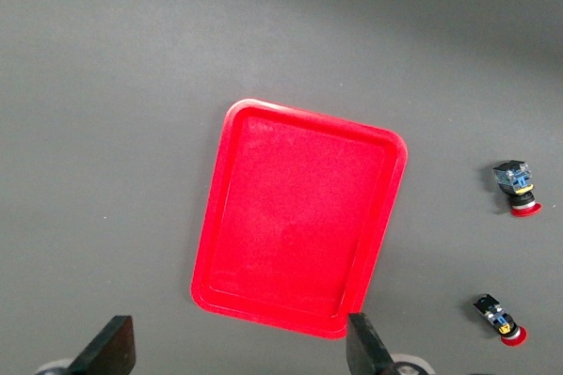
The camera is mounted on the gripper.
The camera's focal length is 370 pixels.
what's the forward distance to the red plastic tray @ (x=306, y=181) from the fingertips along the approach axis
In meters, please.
That'd be 0.397 meters.
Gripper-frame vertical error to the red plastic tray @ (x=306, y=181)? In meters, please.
Move the gripper 0.056 meters up.
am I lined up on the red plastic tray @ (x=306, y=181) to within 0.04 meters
no
